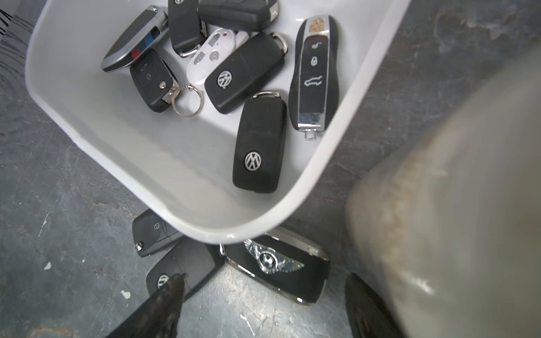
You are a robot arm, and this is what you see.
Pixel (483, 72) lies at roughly 0.11 meters from the camera.
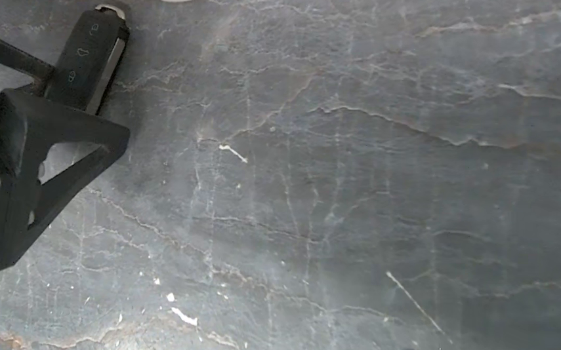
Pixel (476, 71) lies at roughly 0.19 meters from the camera.
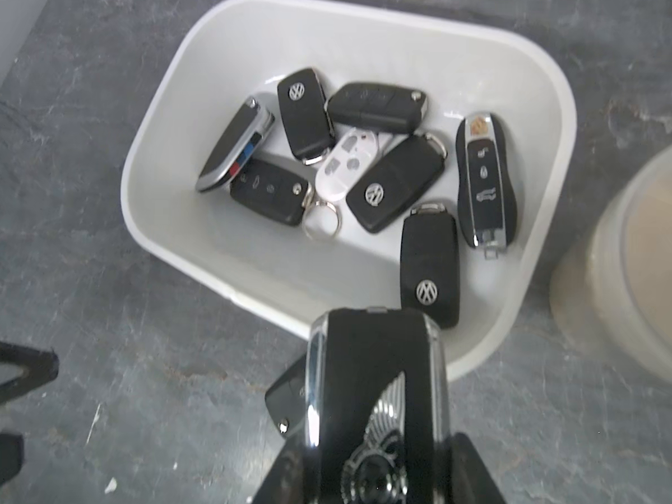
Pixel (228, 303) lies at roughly 0.28 meters from the camera.
